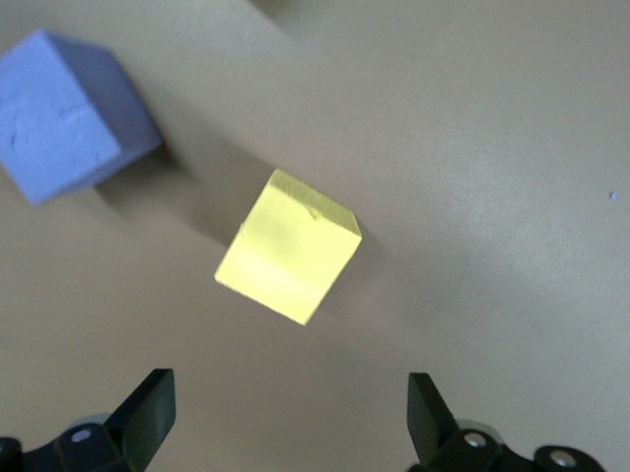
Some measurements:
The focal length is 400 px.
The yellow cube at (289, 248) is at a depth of 8.5 in.
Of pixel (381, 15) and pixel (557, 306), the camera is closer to pixel (381, 15).
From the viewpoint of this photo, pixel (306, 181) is 10.4 in away.
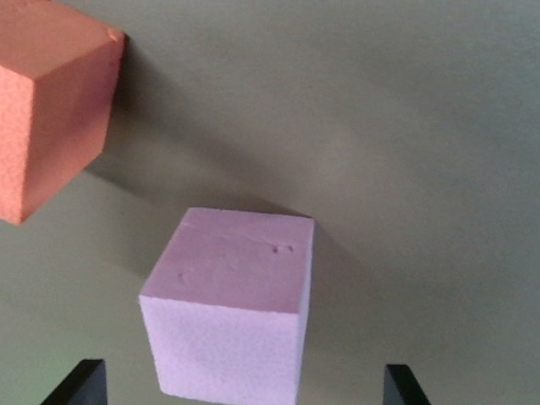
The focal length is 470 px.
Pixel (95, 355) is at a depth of 12.0 in.
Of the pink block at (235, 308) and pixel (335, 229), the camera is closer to the pink block at (235, 308).
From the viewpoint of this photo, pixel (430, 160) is 7.6 in away.
